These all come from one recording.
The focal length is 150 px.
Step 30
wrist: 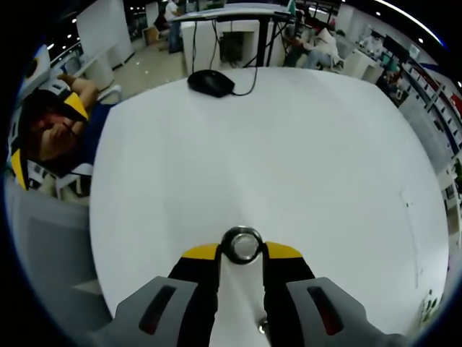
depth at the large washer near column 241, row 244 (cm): 11.7
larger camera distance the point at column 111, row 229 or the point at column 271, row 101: point at column 271, row 101
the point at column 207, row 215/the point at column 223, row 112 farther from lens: point at column 223, row 112
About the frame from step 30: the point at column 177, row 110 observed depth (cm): 25.1
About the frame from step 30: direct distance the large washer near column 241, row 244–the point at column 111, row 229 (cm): 18.5
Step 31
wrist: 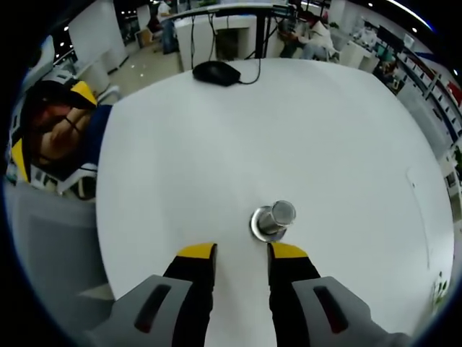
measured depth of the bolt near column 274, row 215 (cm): 9.5
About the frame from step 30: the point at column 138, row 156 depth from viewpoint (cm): 20.6
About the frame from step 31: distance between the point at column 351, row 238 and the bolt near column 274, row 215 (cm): 13.9
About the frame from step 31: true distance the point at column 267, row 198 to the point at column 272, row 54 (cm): 209.7
